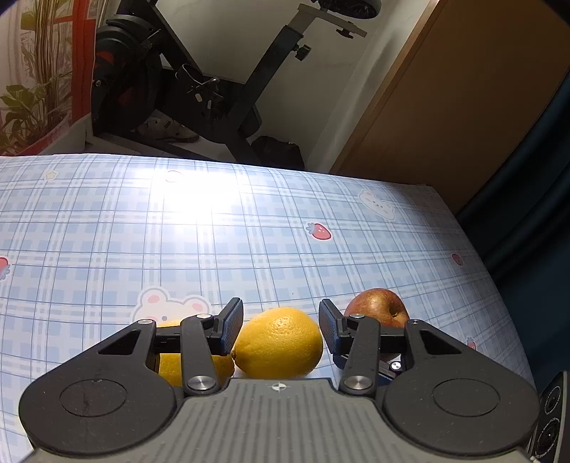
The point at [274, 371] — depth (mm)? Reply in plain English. Its depth is about 151 mm.
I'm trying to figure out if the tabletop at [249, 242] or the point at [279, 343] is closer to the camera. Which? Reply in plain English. The point at [279, 343] is closest.
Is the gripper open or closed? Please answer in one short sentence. The gripper is open.
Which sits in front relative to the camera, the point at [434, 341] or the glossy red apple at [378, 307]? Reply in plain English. The point at [434, 341] is closer.
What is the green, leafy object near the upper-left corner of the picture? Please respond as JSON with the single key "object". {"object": "plant"}
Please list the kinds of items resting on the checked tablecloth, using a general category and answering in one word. Fruit
